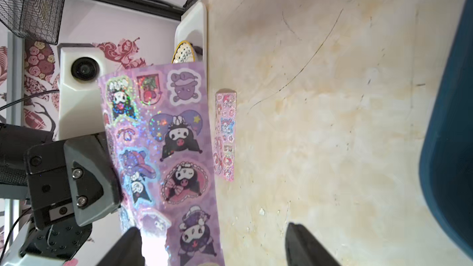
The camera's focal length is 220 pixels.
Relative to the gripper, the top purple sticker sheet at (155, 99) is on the left.
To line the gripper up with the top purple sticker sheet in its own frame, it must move 3.9 centimetres up.
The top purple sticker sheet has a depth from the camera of 12.1 centimetres.
